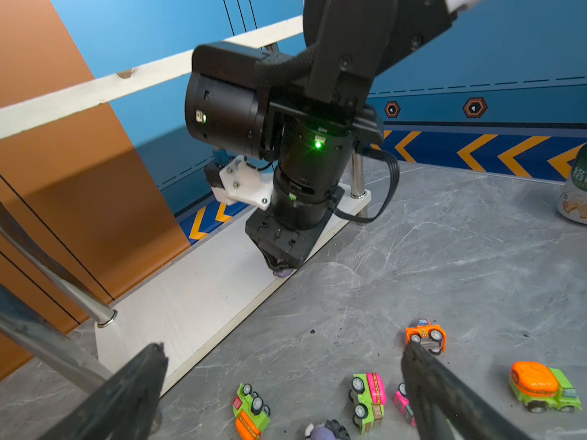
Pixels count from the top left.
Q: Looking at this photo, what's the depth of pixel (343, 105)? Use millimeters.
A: 146 millimeters.
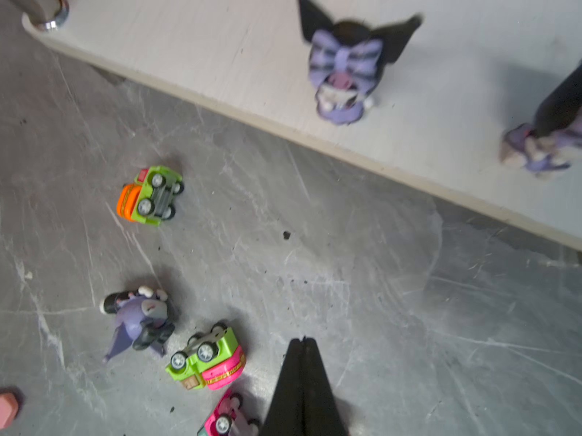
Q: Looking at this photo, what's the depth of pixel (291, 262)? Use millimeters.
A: 213 millimeters.
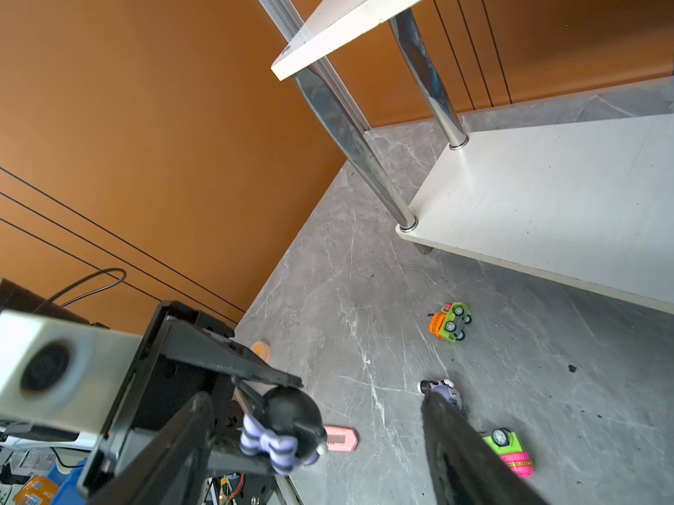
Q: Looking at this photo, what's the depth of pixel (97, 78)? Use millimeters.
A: 498 millimeters.
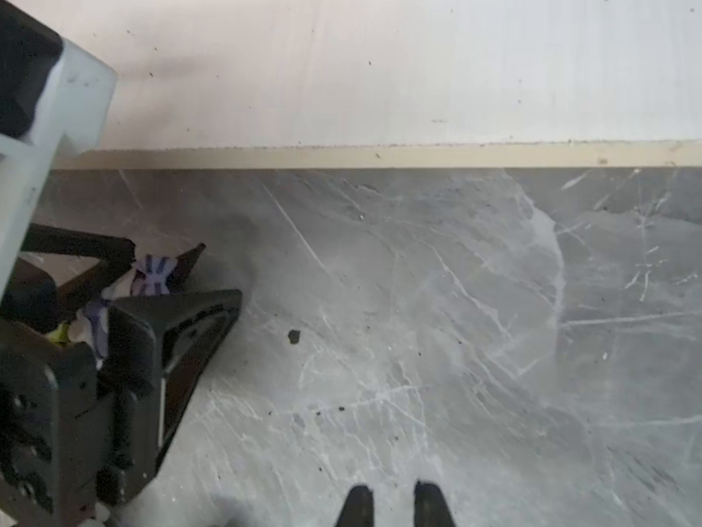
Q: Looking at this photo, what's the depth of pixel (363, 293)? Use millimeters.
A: 239 millimeters.
